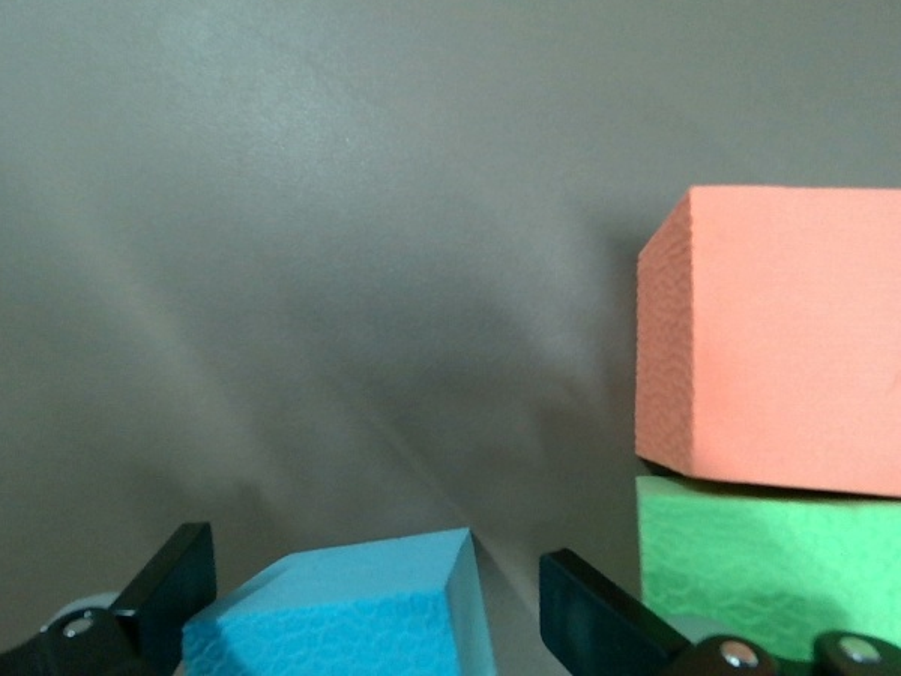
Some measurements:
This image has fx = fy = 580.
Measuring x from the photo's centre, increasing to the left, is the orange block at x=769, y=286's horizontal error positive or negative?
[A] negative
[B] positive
A
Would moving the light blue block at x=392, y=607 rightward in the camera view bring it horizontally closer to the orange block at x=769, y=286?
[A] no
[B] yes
B
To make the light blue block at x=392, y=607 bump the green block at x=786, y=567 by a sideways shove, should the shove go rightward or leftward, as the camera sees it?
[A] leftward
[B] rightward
B
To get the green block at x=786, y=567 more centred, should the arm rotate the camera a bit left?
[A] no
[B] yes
A
